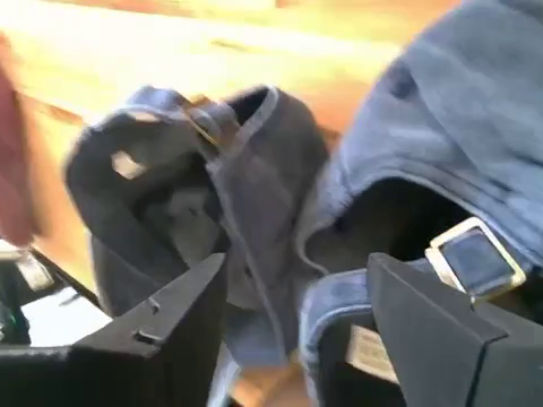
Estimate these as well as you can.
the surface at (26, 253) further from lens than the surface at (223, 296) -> yes
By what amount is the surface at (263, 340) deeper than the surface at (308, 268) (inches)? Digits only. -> 1.9
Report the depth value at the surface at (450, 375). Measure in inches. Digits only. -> 2.7
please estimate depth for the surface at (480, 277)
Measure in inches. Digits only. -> 4.1
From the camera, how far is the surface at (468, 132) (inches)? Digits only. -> 4.7
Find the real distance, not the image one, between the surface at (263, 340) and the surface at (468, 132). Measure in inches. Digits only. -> 5.7
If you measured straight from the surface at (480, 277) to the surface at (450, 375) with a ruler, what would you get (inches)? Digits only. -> 1.8
